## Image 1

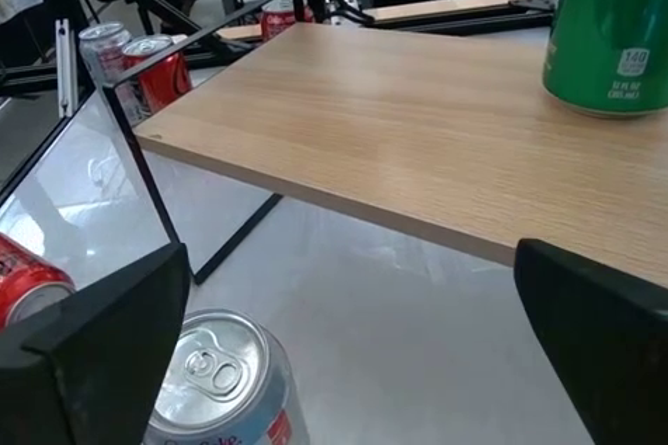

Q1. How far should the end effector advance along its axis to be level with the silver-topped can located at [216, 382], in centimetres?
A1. 4.2 cm

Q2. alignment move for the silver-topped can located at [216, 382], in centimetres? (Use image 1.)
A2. 4.7 cm left / 7.3 cm down

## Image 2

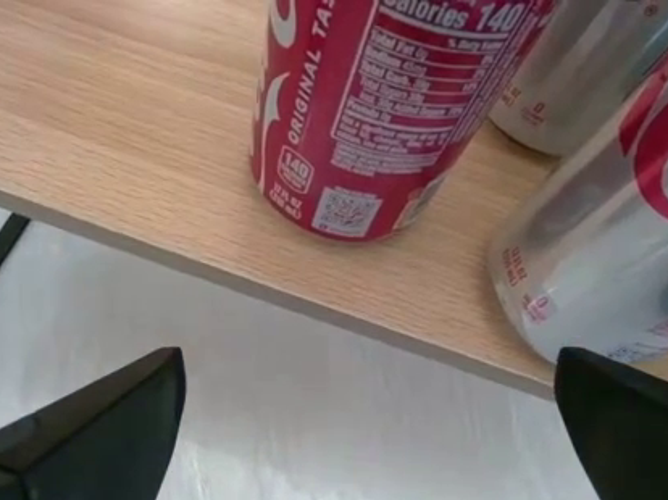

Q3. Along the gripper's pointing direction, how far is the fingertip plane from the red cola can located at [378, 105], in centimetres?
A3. 3.6 cm

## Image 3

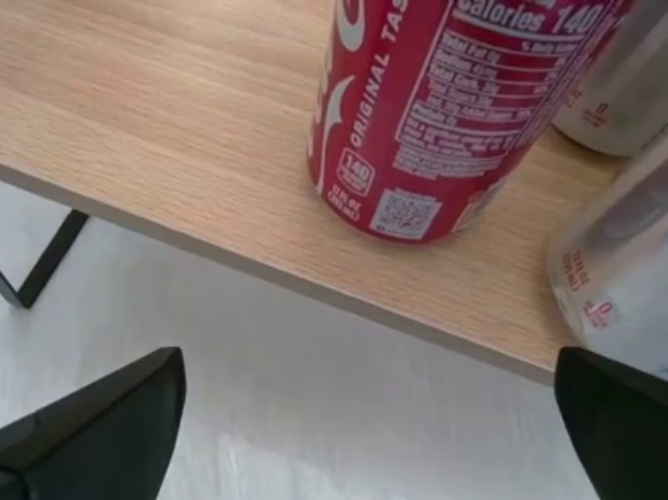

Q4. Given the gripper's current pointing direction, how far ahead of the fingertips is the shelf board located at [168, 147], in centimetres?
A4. 8.9 cm

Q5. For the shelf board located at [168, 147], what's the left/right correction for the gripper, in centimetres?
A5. 6.5 cm left

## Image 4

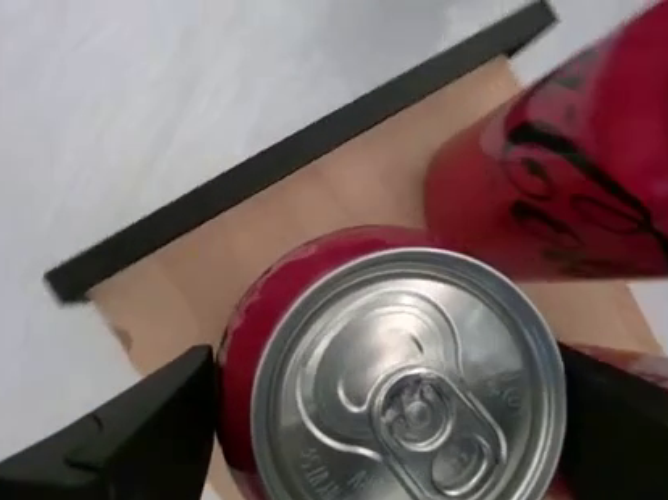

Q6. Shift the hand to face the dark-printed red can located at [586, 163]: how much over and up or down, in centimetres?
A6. 5.1 cm right / 4.1 cm up

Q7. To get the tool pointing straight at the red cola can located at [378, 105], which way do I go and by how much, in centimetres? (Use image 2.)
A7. 0.2 cm right / 5.3 cm up

